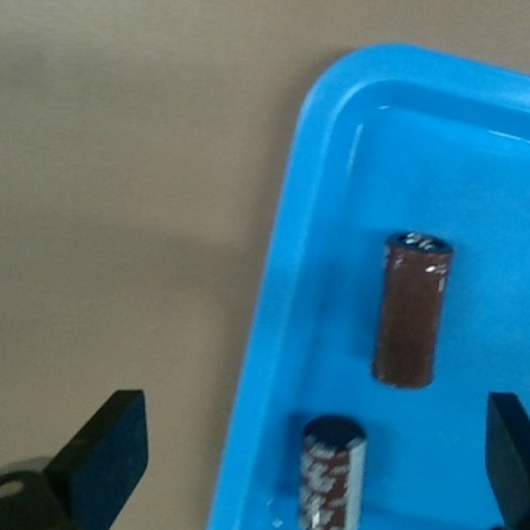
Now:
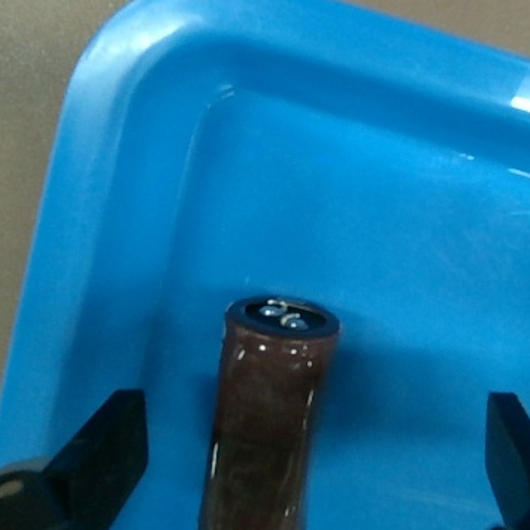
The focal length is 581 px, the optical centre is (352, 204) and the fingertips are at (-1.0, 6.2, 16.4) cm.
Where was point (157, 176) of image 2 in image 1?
[342, 161]
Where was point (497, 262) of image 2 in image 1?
out of view
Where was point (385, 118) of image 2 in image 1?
[477, 120]
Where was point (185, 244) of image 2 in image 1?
[355, 201]
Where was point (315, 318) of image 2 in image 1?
[439, 244]
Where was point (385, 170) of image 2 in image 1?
[476, 152]
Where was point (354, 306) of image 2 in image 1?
[459, 238]
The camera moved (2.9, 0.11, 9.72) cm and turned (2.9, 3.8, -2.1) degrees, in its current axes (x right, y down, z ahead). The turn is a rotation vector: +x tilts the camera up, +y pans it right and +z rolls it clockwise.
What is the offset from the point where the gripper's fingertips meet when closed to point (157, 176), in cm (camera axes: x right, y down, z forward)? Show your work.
Same point in image 1: (342, 161)
Lens distortion: small
Without the rotation = (342, 161) rotated by (-2.9, -3.8, 2.1) degrees = (304, 189)
Parallax in x = 304 - 157 = 147 px
Pixels from centre = 304 - 352 = -48 px
Depth = (focal length * move right - pixels from centre * move ahead) / parallax = (581 * 2.9 - (-48) * 9.72) / 147 = (1684.9 - (-466.56)) / 147 = 2151.46 / 147 = 14.6 cm
Right of the camera = (x - centre x) * depth / focal length = (157 - 352) * 14.6 / 581 = -4.9 cm
Down from the camera = (y - centre y) * depth / focal length = (176 - 204) * 14.6 / 581 = -0.7 cm
Offset = (right, down, depth) - fingertips = (-4.9, -0.7, 14.6) - (-1.0, 6.2, 16.4) = (-3.9, -6.9, -1.8) cm
Between the fingers? no
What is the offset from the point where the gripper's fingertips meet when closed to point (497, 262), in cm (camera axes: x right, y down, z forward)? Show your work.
Same point in image 1: out of view, so can't triangulate
Depth ~ 16.2 cm
Right of the camera = (x - centre x) * depth / focal length = (497 - 352) * 16.2 / 581 = 4.0 cm
Down from the camera = (y - centre y) * depth / focal length = (262 - 204) * 16.2 / 581 = 1.6 cm
Offset = (right, down, depth) - fingertips = (4.0, 1.6, 16.2) - (-1.0, 6.2, 16.4) = (5.0, -4.6, -0.2) cm
Between the fingers? no
